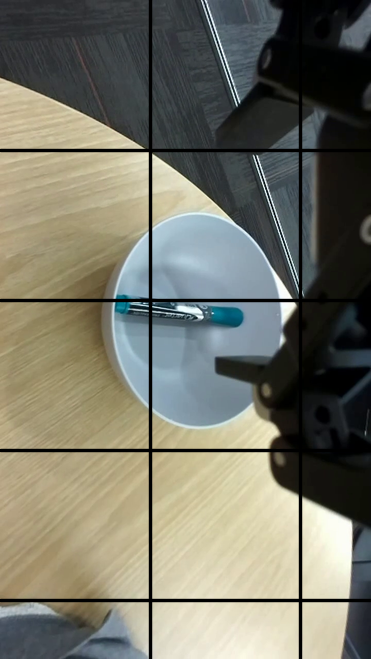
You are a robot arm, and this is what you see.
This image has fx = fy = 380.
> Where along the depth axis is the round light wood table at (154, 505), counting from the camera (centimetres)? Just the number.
34.0
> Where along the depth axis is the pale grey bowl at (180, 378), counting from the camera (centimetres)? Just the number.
34.9
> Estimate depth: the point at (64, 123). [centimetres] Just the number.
30.1
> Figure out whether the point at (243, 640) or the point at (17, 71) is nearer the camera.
point at (243, 640)
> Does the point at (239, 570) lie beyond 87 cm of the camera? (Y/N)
N.
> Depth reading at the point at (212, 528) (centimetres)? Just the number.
37.8
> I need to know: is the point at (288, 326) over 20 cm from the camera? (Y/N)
N.
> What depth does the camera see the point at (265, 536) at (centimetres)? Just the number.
42.2
